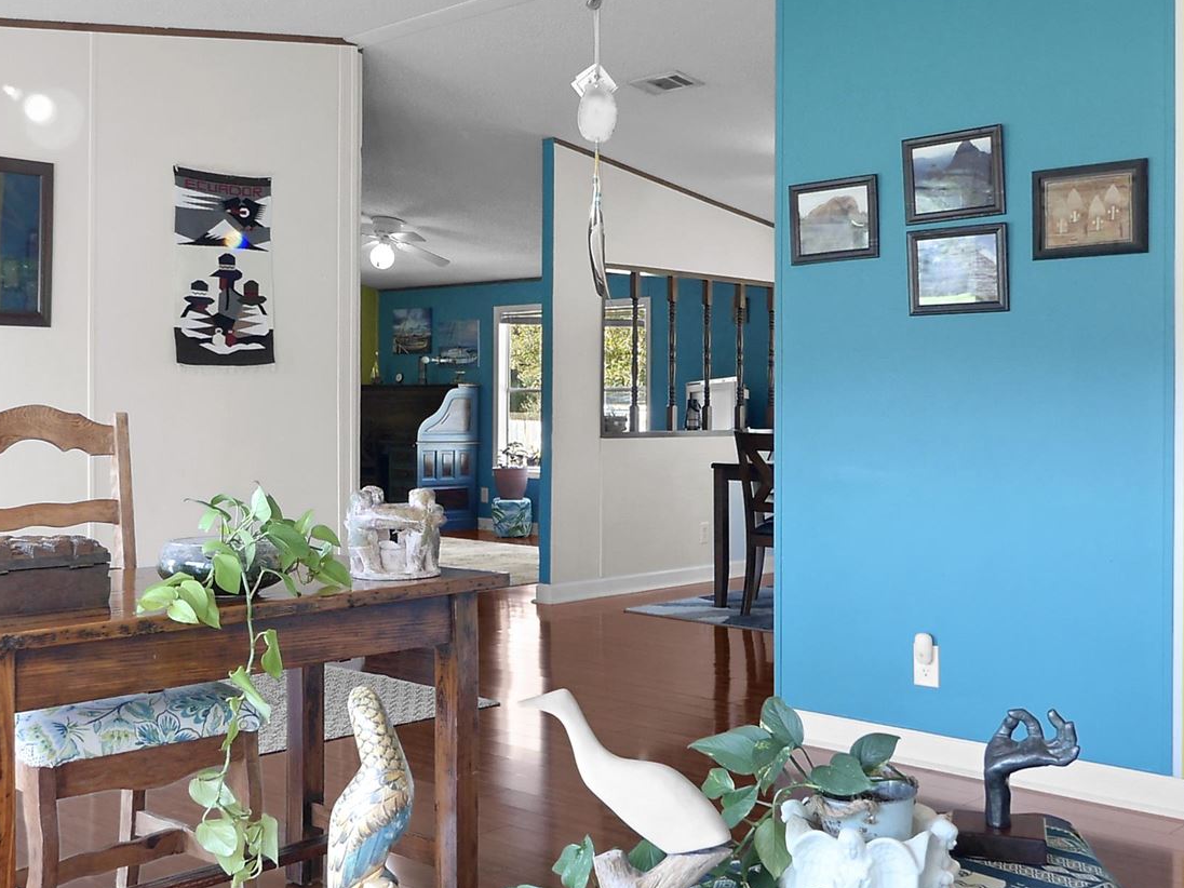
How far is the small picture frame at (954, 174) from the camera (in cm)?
409.0
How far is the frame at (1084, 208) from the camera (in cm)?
382.6
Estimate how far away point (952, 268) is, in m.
4.09
